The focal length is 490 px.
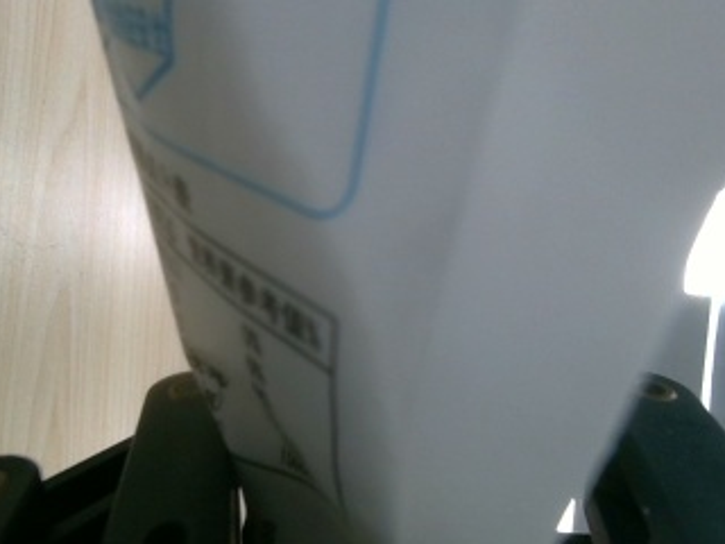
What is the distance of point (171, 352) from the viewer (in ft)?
0.977

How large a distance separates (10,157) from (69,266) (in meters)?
0.051

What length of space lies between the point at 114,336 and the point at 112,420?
42 millimetres

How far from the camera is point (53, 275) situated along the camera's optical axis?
0.612ft

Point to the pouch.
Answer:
[454,261]

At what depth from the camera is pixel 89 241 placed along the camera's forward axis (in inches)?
8.25

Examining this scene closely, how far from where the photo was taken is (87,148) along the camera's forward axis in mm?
204

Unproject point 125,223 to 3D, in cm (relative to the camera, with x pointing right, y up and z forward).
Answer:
(-11.7, 2.4, 23.8)

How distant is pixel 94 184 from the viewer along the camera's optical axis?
210mm

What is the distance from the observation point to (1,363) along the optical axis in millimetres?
163

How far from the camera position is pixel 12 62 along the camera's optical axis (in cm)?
16.0

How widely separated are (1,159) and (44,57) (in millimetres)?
45

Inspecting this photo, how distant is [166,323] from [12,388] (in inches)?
4.79

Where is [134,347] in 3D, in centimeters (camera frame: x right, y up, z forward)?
(-12.1, -4.0, 25.5)

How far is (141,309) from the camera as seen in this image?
0.852 feet
